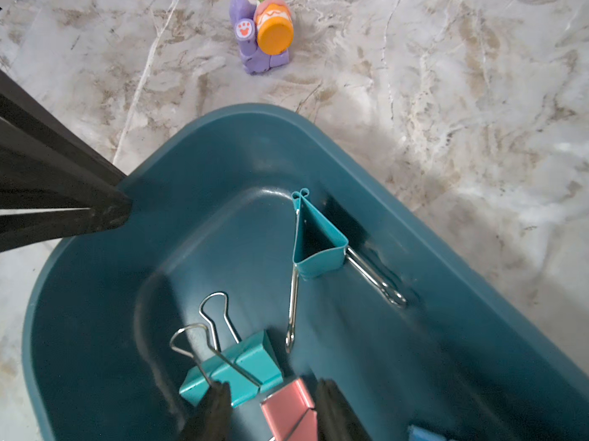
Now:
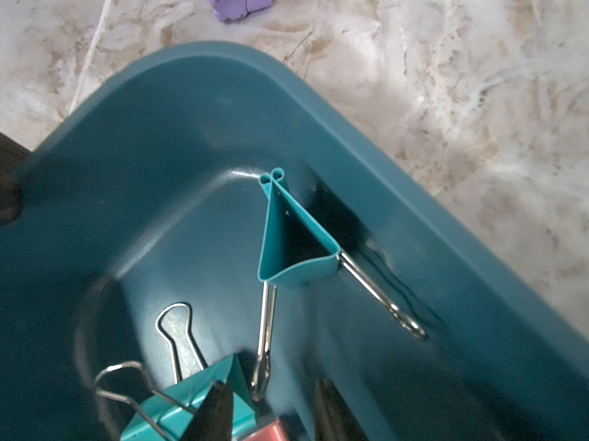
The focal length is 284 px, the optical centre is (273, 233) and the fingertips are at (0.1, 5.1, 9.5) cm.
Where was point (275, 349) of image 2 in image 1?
[297, 322]
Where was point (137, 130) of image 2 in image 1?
[199, 160]
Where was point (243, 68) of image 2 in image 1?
[281, 122]
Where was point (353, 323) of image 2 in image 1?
[354, 302]
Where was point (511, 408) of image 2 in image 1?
[466, 355]
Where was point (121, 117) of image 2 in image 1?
[190, 151]
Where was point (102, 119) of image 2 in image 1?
[178, 153]
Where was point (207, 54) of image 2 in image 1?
[256, 112]
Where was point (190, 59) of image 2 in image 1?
[243, 115]
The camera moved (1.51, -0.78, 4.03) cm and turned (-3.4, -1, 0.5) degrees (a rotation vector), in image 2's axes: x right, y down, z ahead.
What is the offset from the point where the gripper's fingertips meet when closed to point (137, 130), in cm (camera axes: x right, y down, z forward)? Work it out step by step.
In image 1: (199, 160)
Lens distortion: small
Without the rotation = (199, 160) rotated by (3.4, 1, -0.5) degrees = (202, 143)
Shift in x = 202 - 137 = 65 px
Pixels from centre = 202 - 273 = -71 px
Depth = (focal length * move right - pixels from centre * move ahead) / shift = (284 * 1.51 - (-71) * 4.03) / 65 = (428.84 - (-286.13)) / 65 = 714.97 / 65 = 11.0 cm
Right of the camera ~ -5.3 cm
Down from the camera ~ -3.7 cm
Offset = (right, down, depth) - fingertips = (-5.3, -3.7, 11.0) - (0.1, 5.1, 9.5) = (-5.4, -8.8, 1.5) cm
Between the fingers? no
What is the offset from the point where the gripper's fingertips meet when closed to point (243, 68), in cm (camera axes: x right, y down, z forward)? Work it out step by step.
In image 1: (281, 122)
Lens distortion: small
Without the rotation = (281, 122) rotated by (3.4, 1, -0.5) degrees = (285, 102)
Shift in x = 285 - 243 = 42 px
Pixels from centre = 285 - 273 = 12 px
Depth = (focal length * move right - pixels from centre * move ahead) / shift = (284 * 1.51 - 12 * 4.03) / 42 = (428.84 - 48.36) / 42 = 380.48 / 42 = 9.1 cm
Right of the camera ~ -1.0 cm
Down from the camera ~ -4.9 cm
Offset = (right, down, depth) - fingertips = (-1.0, -4.9, 9.1) - (0.1, 5.1, 9.5) = (-1.1, -10.0, -0.4) cm
Between the fingers? no
